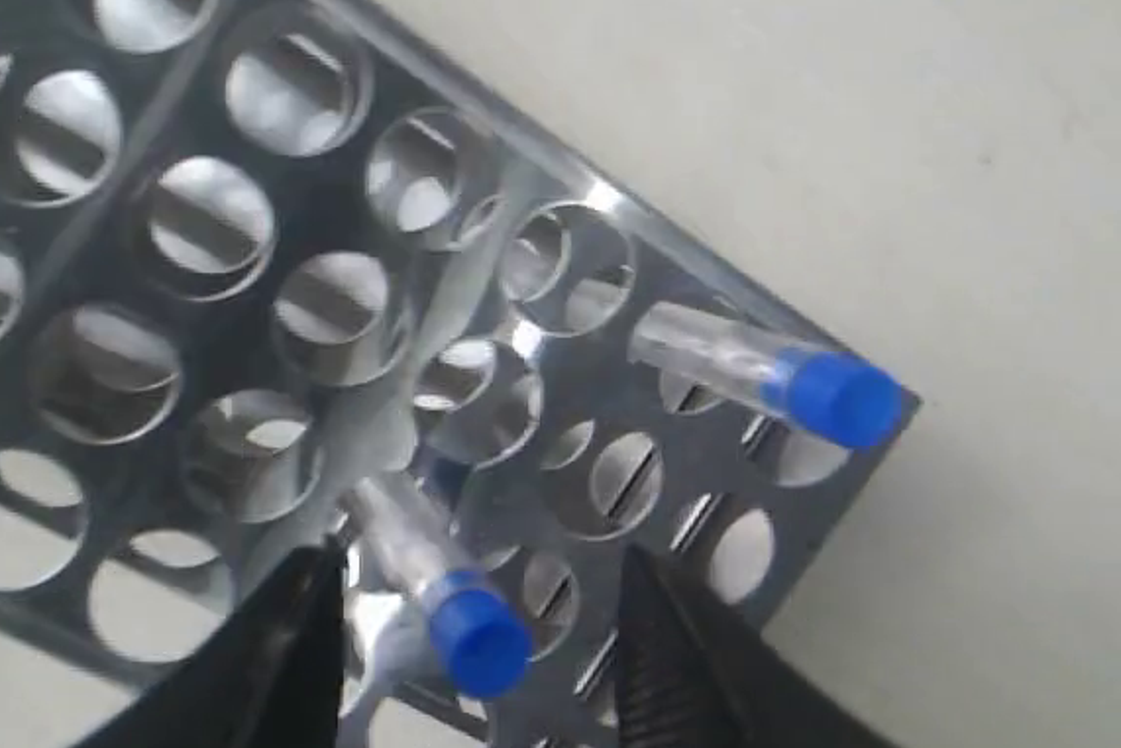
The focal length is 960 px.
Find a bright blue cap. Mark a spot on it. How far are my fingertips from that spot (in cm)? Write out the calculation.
Where the fingertips would meet: at (486, 616), depth ~ 12.0 cm
Bright blue cap: at (481, 642), depth ~ 13.0 cm
Forward = object depth - fingertip depth = 13.0 - 12.0 = 1.0 cm
Right of the fingertips ~ -0.1 cm
Down from the fingertips ~ 0.6 cm
Distance = sqrt(forward**2 + right**2 + down**2) = sqrt(1.0**2 + (-0.1)**2 + 0.6**2) = 1.2 cm
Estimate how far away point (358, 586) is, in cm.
16.3
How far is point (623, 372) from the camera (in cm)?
16.3
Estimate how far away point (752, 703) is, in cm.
8.2
